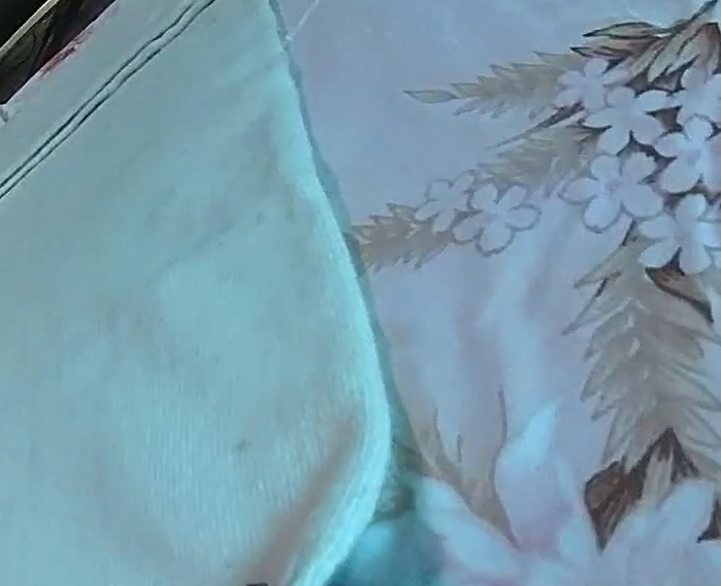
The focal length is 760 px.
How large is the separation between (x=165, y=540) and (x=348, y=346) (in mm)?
68

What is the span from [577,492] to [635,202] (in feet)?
0.219

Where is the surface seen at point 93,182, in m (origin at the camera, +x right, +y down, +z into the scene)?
(-0.126, -0.056, 0.357)

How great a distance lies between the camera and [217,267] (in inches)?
9.55

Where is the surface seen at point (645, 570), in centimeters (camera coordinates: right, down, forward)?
(4.7, 4.2, 11.3)

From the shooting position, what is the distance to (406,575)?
139mm

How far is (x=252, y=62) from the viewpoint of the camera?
1.071ft

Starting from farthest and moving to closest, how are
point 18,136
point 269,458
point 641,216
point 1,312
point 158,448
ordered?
point 18,136, point 1,312, point 158,448, point 269,458, point 641,216

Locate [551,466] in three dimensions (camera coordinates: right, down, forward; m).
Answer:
(0.035, 0.031, 0.136)

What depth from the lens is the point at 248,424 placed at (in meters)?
0.192

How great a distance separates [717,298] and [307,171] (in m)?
0.141

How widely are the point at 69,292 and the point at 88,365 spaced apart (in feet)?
0.183

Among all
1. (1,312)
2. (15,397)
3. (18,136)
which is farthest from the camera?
(18,136)

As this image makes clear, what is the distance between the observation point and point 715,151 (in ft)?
0.517

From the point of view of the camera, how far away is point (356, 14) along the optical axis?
0.296 meters

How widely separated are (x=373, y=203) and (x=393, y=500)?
9.0cm

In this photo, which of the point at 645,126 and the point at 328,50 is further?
the point at 328,50

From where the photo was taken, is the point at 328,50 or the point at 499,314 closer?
the point at 499,314

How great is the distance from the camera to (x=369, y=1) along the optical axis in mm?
298

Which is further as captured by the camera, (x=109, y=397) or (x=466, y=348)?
(x=109, y=397)

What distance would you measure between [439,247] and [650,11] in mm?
95

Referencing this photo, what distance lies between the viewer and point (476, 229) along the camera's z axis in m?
0.184

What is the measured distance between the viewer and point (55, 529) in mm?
219
